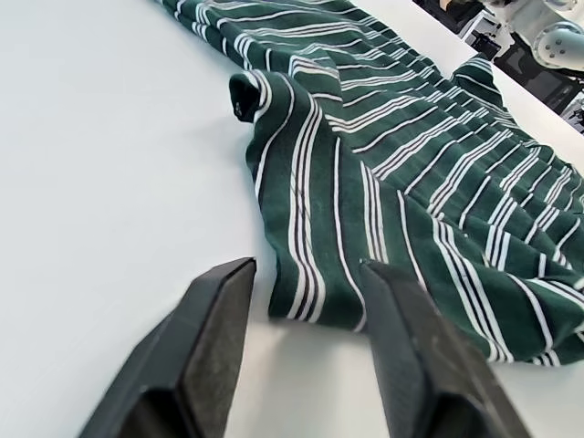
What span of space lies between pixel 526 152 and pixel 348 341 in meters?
0.332

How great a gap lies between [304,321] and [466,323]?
8.5 cm

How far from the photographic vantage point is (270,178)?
13.6 cm

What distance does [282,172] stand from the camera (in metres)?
0.137

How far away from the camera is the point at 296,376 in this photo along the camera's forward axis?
9.9 centimetres

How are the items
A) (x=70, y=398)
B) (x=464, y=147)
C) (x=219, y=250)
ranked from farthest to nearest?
(x=464, y=147) > (x=219, y=250) > (x=70, y=398)

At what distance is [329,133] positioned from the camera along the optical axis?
0.151 m

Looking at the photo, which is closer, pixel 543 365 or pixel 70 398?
pixel 70 398

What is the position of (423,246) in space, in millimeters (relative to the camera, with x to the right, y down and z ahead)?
(69, 5, 153)

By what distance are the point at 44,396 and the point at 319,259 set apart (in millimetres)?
94

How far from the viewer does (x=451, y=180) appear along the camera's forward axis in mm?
214

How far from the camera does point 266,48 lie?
17.6 centimetres

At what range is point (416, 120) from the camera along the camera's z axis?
0.248m

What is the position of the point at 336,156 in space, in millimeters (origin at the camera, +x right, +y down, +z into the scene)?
(20, -45, 151)

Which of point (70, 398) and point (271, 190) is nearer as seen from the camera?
point (70, 398)

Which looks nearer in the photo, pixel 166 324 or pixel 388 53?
pixel 166 324

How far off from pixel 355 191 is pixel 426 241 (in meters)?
0.049

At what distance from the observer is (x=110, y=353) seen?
3.29 inches

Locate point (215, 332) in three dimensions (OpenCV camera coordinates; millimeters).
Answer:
(-19, 22, 64)

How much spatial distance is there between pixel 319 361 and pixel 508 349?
10.7 cm

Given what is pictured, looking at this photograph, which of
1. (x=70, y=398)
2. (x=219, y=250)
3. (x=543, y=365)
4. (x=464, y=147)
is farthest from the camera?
(x=464, y=147)

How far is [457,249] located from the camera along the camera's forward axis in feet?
0.533

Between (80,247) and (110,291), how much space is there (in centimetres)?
1.9
